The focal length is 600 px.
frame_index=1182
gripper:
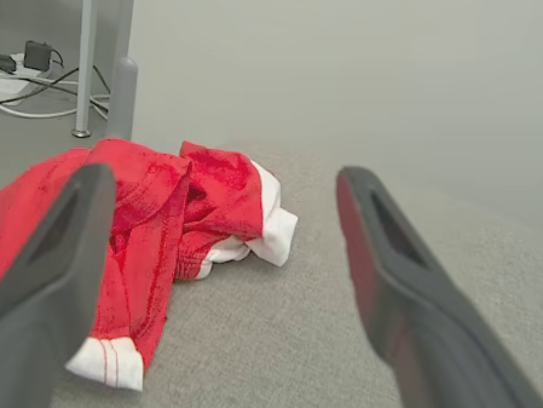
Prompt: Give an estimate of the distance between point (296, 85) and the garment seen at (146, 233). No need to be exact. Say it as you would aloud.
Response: Fifty-nine centimetres

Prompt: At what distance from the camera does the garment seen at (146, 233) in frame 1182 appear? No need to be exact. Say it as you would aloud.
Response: Thirty-three centimetres

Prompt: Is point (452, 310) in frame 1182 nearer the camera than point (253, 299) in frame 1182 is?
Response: Yes

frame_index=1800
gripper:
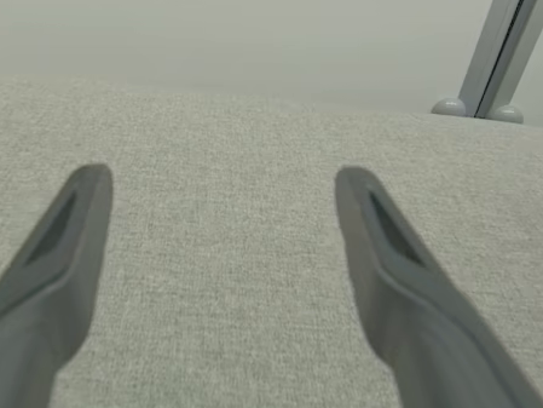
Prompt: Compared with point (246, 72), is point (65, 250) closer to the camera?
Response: Yes

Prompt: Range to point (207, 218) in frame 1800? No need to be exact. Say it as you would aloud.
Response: Twenty-seven centimetres

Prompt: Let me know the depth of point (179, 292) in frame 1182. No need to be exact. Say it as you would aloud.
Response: Thirty-five centimetres

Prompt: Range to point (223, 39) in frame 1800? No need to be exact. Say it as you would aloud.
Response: Sixty-six centimetres

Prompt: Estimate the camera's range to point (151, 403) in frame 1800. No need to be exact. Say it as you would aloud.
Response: Nineteen centimetres

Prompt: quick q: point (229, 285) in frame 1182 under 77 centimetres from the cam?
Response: Yes

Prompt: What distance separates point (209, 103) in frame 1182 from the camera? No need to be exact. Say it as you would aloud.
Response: Ninety-six centimetres

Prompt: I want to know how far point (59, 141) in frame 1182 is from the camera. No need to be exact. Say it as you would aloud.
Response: One hundred twenty-four centimetres

